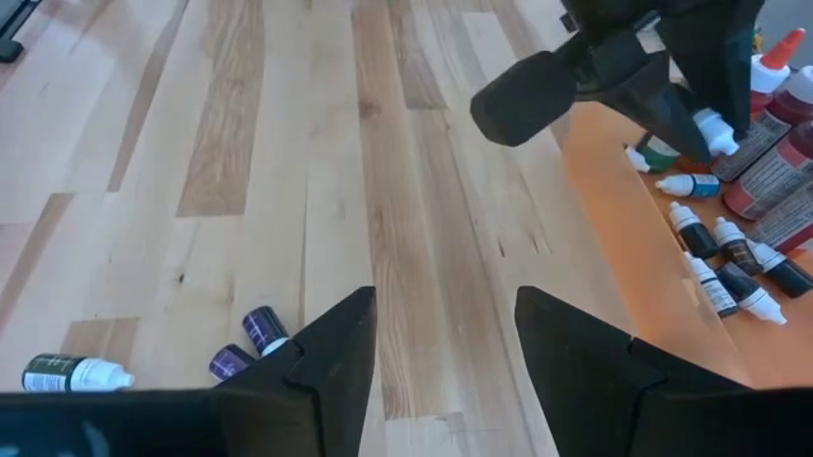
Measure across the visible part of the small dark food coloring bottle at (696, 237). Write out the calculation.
Actual size ≈ 4.9 cm
Edges: (672, 202), (710, 257)
Size in the image = √((710 − 672)² + (257 − 202)²) = 67 px
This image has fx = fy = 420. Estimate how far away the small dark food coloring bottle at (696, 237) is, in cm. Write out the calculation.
Depth = focal length × actual size / size in the image = 420 × 4.9 / 67 = 30.7 cm
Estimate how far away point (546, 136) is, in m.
0.376
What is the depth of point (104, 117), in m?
0.338
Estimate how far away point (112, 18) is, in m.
0.423
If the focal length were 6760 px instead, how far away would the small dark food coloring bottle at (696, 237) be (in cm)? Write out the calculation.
Depth = focal length × actual size / size in the image = 6760 × 4.9 / 67 = 494.4 cm
